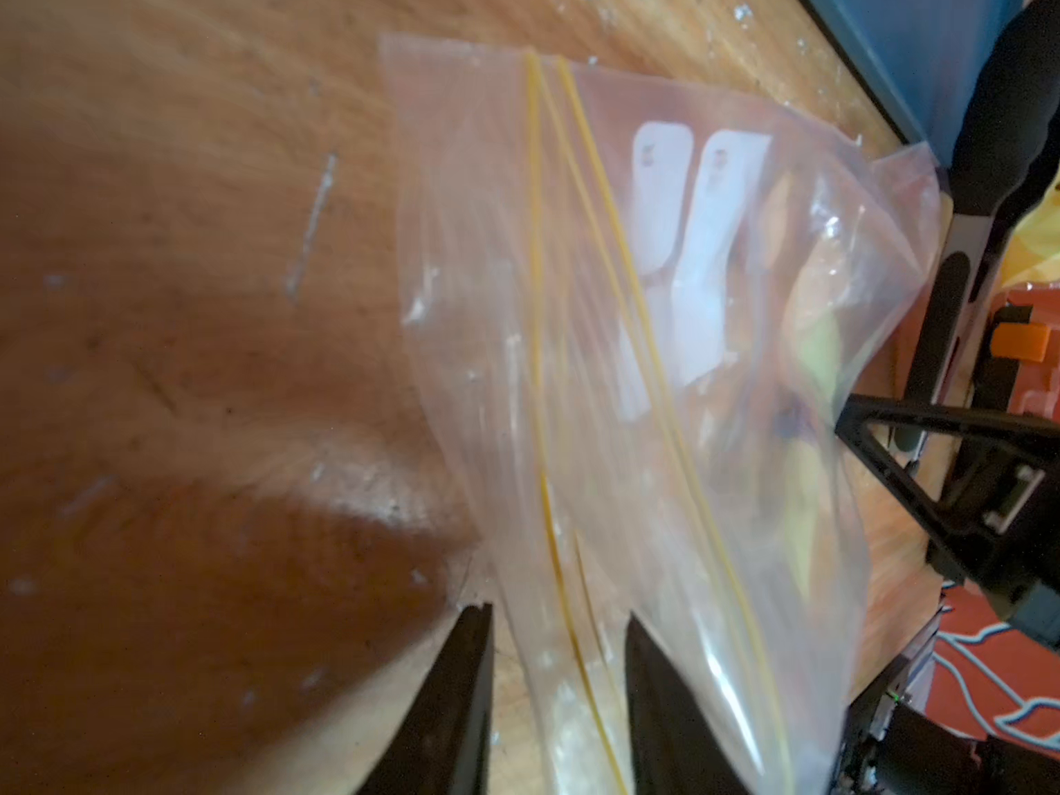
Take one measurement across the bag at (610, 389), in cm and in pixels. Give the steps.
Physical span ≈ 16.2 cm
Edges: (542, 736), (672, 81)
Span in the image = √((672 - 542)² + (736 - 81)²) = 668 px
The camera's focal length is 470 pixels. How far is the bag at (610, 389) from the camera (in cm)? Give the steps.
Depth = focal length × physical span / span in the image = 470 × 16.2 / 668 = 11.4 cm
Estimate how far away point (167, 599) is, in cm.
6.7
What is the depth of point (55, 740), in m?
0.061
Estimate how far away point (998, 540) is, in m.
0.187
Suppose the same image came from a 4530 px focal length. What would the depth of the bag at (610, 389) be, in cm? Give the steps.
Depth = focal length × physical span / span in the image = 4530 × 16.2 / 668 = 109.9 cm
